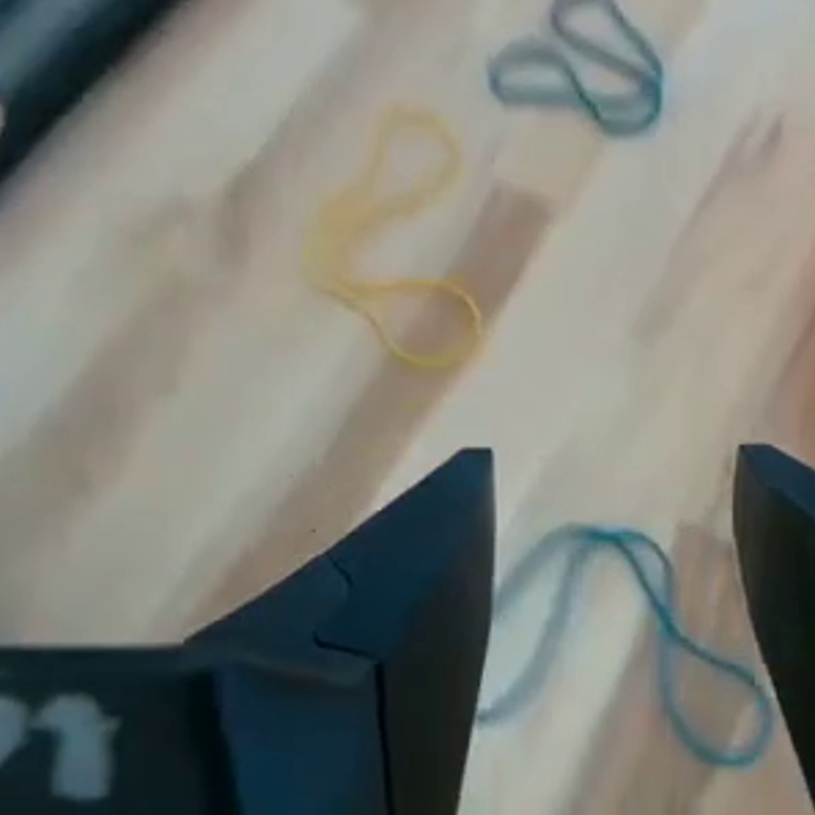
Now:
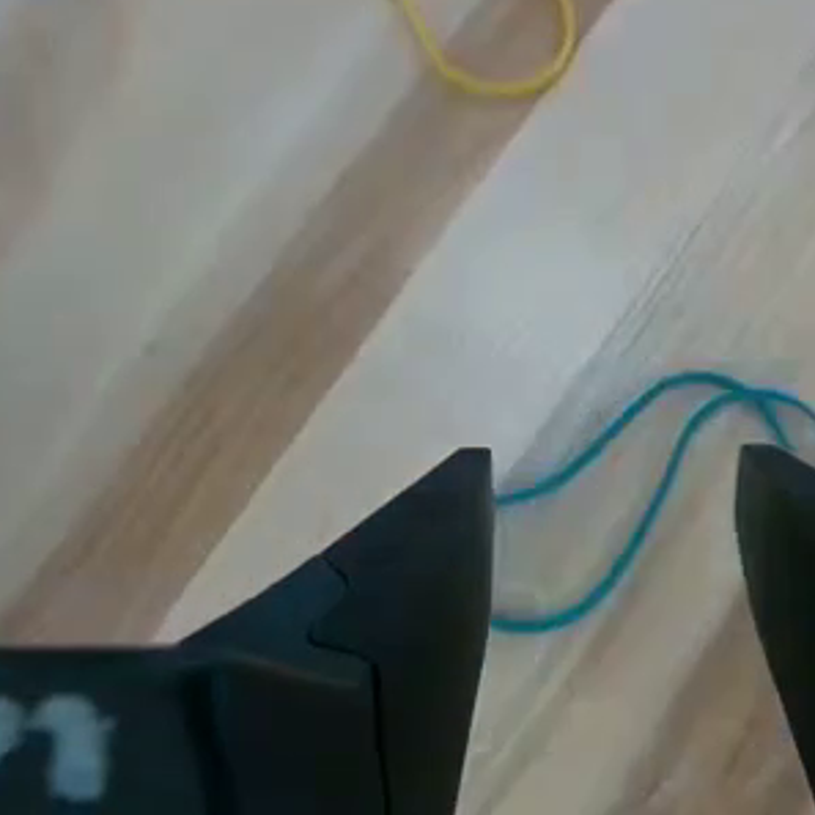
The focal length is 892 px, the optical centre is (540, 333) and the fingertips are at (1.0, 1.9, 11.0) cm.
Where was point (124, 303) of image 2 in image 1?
[183, 522]
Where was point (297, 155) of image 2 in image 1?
[305, 415]
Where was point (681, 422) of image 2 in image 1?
[571, 563]
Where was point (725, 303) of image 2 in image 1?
[592, 480]
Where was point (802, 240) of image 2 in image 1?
[636, 437]
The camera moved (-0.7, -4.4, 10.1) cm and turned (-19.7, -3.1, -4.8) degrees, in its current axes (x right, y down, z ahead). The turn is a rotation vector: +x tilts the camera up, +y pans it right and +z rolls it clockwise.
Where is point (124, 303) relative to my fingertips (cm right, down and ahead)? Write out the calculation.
Match in image 1: (183, 522)
Lens distortion: small
Without the rotation = (183, 522) rotated by (19.7, 3.1, 4.8) degrees = (239, 184)
Parallax in y = 184 - 303 = -119 px
Pixels from centre = 184 - 333 = -149 px
Depth = (focal length * move down - pixels from centre * move ahead) / parallax = (892 * (-4.4) - (-149) * 10.1) / (-119) = (-3924.8 - (-1504.9)) / (-119) = -2419.9 / (-119) = 20.3 cm
Right of the camera = (x - centre x) * depth / focal length = (124 - 540) * 20.3 / 892 = -9.5 cm
Down from the camera = (y - centre y) * depth / focal length = (303 - 333) * 20.3 / 892 = -0.7 cm
From the fingertips = (right, down, depth) - fingertips = (-9.5, -0.7, 20.3) - (1.0, 1.9, 11.0) = (-10.5, -2.6, 9.3) cm
Between the fingers? no
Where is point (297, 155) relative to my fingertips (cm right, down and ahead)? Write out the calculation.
Match in image 1: (305, 415)
Lens distortion: small
Without the rotation = (305, 415) rotated by (19.7, 3.1, 4.8) degrees = (357, 86)
Parallax in y = 86 - 155 = -69 px
Pixels from centre = 86 - 333 = -247 px
Depth = (focal length * move down - pixels from centre * move ahead) / parallax = (892 * (-4.4) - (-247) * 10.1) / (-69) = (-3924.8 - (-2494.7)) / (-69) = -1430.1 / (-69) = 20.7 cm
Right of the camera = (x - centre x) * depth / focal length = (297 - 540) * 20.7 / 892 = -5.6 cm
Down from the camera = (y - centre y) * depth / focal length = (155 - 333) * 20.7 / 892 = -4.1 cm
From the fingertips = (right, down, depth) - fingertips = (-5.6, -4.1, 20.7) - (1.0, 1.9, 11.0) = (-6.6, -6.0, 9.7) cm
Between the fingers? no
